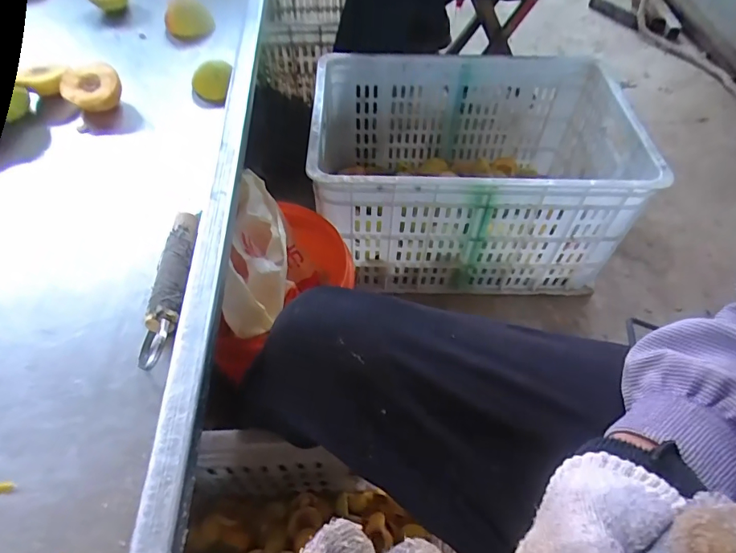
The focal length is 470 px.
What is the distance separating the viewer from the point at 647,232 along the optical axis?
3.058 ft

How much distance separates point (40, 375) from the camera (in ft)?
1.09

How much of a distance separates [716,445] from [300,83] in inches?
38.92

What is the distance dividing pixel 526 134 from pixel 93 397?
912 mm

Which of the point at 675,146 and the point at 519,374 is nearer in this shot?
the point at 519,374

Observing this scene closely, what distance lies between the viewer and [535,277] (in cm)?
84.6

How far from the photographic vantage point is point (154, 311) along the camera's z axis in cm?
34.2

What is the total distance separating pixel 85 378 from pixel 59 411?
0.086 ft

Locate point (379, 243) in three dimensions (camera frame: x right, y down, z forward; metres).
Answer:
(0.019, -0.053, 0.757)

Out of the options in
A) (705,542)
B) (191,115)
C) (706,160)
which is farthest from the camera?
(706,160)

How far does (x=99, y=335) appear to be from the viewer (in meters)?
0.35

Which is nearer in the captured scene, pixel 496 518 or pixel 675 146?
pixel 496 518

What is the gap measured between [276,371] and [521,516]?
0.548ft

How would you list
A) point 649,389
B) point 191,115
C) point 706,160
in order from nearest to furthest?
point 649,389, point 191,115, point 706,160

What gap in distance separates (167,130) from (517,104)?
2.557 ft

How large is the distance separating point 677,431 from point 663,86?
4.681 ft

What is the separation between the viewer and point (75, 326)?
35.8 centimetres

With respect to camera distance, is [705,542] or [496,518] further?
[496,518]

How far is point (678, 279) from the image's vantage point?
894mm

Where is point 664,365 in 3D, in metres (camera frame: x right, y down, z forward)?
(0.172, 0.052, 0.271)

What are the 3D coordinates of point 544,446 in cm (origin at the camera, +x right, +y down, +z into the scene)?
(10.2, 9.8, 26.8)

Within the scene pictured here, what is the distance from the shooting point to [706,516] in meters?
0.15

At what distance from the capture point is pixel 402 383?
0.924 feet
